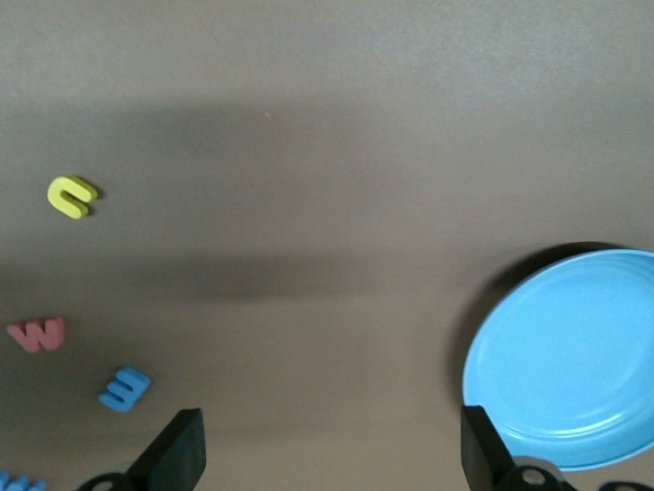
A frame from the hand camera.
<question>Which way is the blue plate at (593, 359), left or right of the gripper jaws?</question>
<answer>right</answer>
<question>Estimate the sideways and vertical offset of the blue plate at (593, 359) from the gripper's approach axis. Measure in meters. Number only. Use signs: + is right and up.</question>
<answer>(0.198, -0.046)</answer>
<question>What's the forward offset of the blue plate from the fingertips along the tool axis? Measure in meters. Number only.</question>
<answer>0.177</answer>
